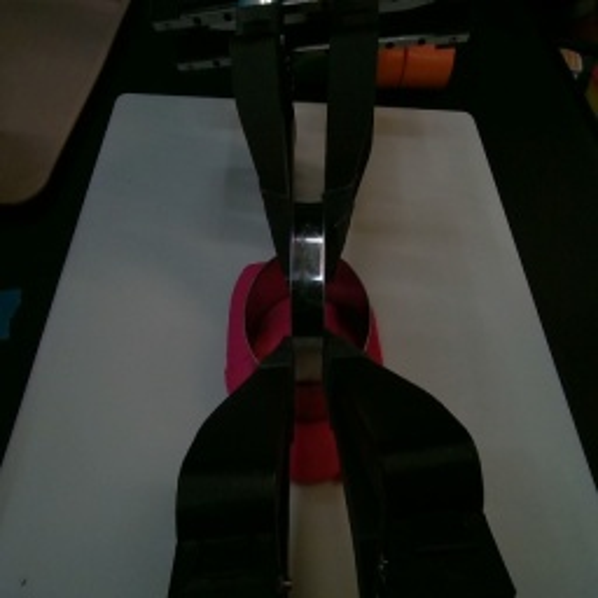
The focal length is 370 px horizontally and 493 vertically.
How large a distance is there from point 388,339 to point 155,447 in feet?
0.38

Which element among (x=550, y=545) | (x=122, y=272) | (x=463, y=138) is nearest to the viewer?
(x=550, y=545)

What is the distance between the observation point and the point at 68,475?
5.95 inches

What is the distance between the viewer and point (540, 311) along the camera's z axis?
200mm

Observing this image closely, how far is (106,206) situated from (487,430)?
0.22m

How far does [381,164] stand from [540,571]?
0.18 m

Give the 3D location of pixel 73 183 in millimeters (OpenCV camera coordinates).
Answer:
(-134, -52, 215)

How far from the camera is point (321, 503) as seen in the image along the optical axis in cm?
15.3

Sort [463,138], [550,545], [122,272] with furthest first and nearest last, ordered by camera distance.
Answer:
1. [463,138]
2. [122,272]
3. [550,545]

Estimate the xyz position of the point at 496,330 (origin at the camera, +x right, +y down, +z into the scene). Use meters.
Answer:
(0.104, 0.012, 0.192)

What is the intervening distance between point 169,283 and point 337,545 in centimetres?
12.4

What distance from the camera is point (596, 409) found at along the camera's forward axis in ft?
0.59

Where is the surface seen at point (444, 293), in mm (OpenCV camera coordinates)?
(80, -3, 200)

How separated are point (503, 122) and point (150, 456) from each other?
280mm

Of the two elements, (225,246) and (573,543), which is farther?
(225,246)

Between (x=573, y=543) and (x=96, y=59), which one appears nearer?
(x=573, y=543)

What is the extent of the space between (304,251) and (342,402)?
0.04 m

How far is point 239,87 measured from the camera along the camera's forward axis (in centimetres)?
15.3

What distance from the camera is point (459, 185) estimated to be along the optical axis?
0.765 feet

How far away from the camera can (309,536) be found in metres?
0.15

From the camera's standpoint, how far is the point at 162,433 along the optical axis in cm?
16.1

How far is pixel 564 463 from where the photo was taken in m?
0.17

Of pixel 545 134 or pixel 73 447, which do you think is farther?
pixel 545 134
